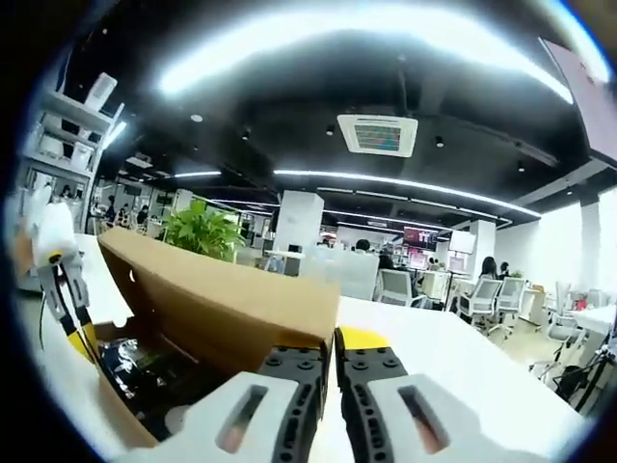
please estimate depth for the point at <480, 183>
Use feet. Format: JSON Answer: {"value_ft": 10.0}
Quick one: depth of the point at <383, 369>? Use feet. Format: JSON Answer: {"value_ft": 0.2}
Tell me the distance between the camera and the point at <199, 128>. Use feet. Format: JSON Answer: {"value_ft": 9.0}
